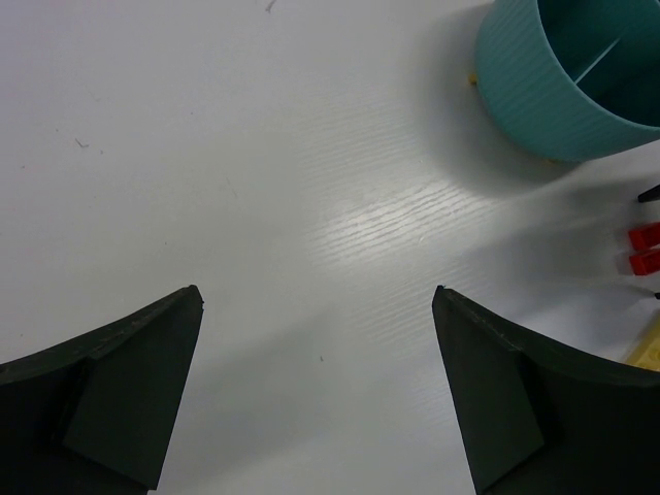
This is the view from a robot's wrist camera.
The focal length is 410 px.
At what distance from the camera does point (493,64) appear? Depth: 26.9 centimetres.
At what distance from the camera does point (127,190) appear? Depth: 27.4 centimetres.
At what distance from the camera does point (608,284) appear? Depth: 31.7 centimetres.
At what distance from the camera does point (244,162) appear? Depth: 28.6 centimetres.
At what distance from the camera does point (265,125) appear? Depth: 29.0 centimetres.
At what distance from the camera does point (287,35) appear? Depth: 29.7 centimetres.
